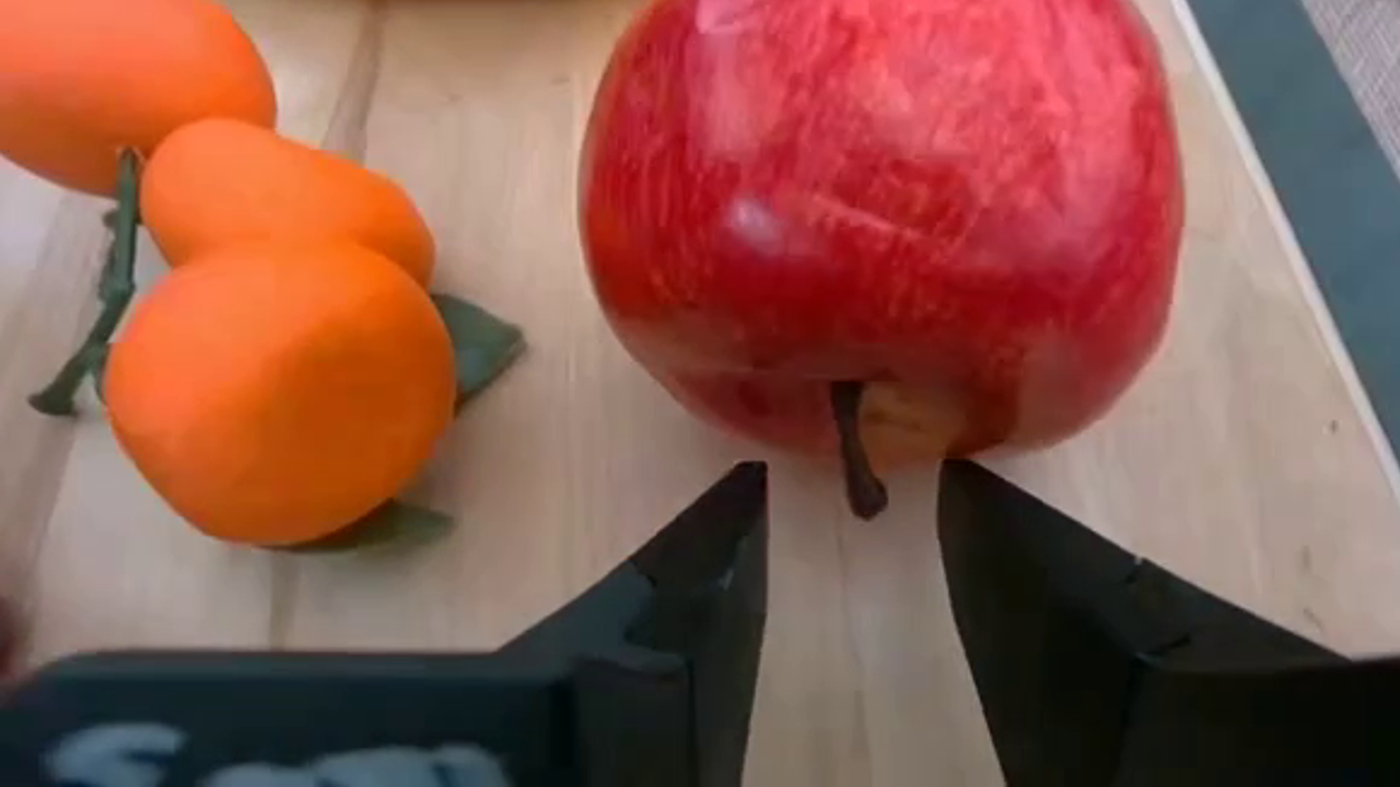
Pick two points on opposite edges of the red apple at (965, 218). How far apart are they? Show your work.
Actual size ≈ 7.1 cm
Edge pixels: (582, 218), (1181, 218)
Size in the image = 1181 - 582 = 599 px
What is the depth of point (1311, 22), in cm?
17.7
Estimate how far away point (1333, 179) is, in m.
0.158
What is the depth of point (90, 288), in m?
0.159
